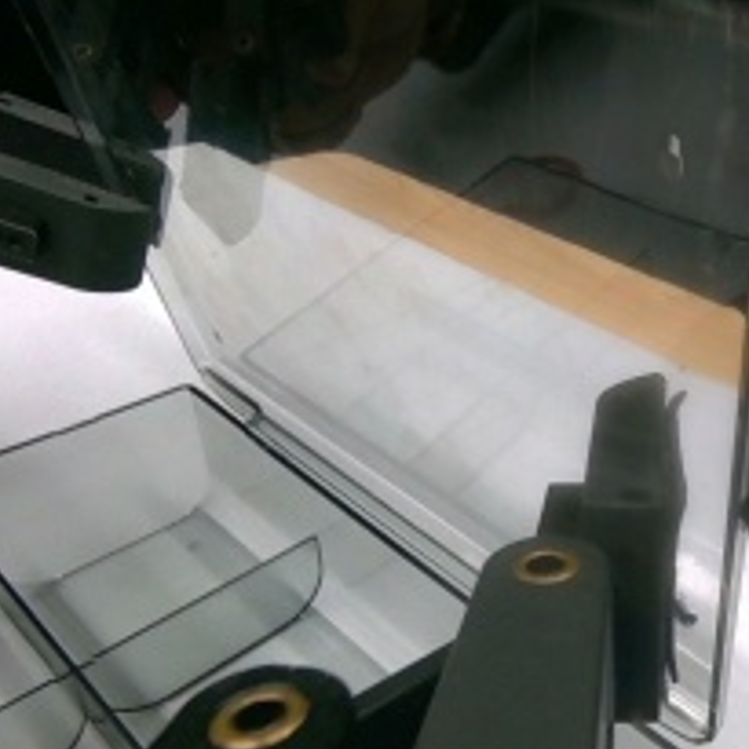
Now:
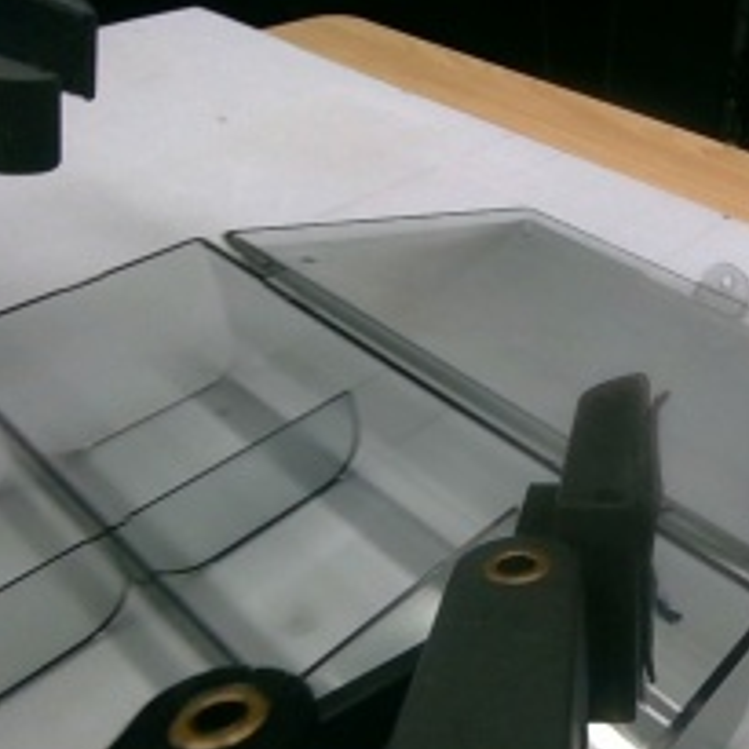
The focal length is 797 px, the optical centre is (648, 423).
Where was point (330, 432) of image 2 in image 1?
[298, 573]
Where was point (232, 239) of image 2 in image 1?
[219, 388]
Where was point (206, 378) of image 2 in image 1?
[180, 513]
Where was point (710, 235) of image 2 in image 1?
hidden
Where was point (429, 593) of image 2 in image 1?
hidden
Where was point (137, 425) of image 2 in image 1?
[109, 556]
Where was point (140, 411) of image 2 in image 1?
[114, 543]
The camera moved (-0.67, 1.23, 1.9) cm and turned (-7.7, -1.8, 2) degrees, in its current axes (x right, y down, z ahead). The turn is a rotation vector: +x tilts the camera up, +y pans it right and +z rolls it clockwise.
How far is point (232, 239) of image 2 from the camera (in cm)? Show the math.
In image 1: (219, 388)
Lens distortion: small
With the camera's turn undone = (219, 388) rotated by (7.7, 1.8, -2) degrees = (242, 296)
Shift in y = 296 - 239 = 57 px
Pixels from centre = 296 - 423 = -127 px
Depth = (focal length · move down - pixels from centre · move ahead) / shift = (797 · 1.23 - (-127) · 1.9) / 57 = (980.31 - (-241.3)) / 57 = 1221.61 / 57 = 21.4 cm
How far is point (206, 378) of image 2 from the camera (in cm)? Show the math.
In image 1: (180, 513)
Lens distortion: small
With the camera's turn undone = (180, 513) rotated by (7.7, 1.8, -2) degrees = (218, 420)
Shift in y = 420 - 378 = 42 px
Pixels from centre = 420 - 423 = -3 px
Depth = (focal length · move down - pixels from centre · move ahead) / shift = (797 · 1.23 - (-3) · 1.9) / 42 = (980.31 - (-5.7)) / 42 = 986.01 / 42 = 23.5 cm
